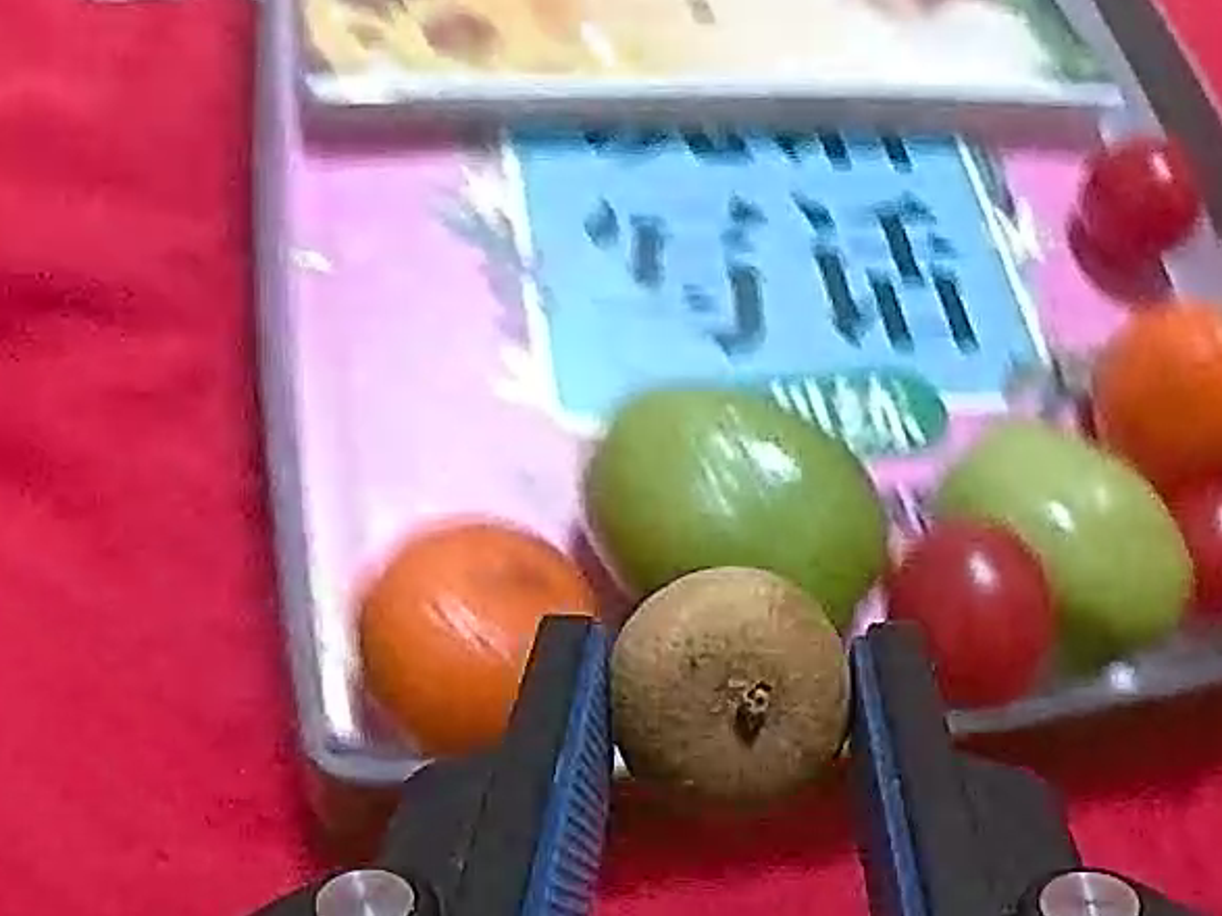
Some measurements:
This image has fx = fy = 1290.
Left or right: which way does the brown fruit at pixel (729, 688) travel to reach the tray at pixel (1175, 103) in this shot?
A) left B) right
-> B) right
In this gripper camera view, is the brown fruit at pixel (729, 688) narrow enough to fit between fingers that open to 4 centimeters?
A) Yes B) No
-> A) Yes
In the image, to move the brown fruit at pixel (729, 688) to the tray at pixel (1175, 103), is the direction down or up?
A) down B) up
-> B) up
To get the brown fruit at pixel (729, 688) over to the tray at pixel (1175, 103), would it have to move closer to the camera or farther from the camera?
A) farther B) closer
-> A) farther
